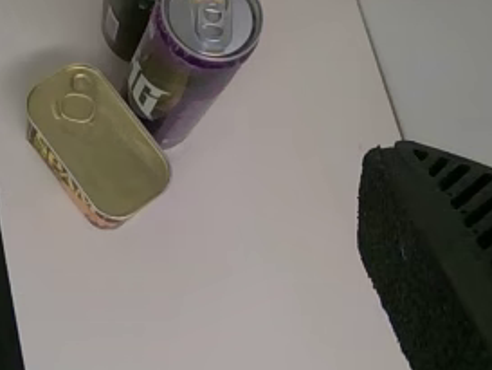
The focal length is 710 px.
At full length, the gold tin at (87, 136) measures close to 99mm.
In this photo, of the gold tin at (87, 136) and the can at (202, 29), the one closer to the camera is the can.
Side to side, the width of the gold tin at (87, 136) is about 60mm.
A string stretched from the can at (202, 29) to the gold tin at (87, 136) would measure 117mm.
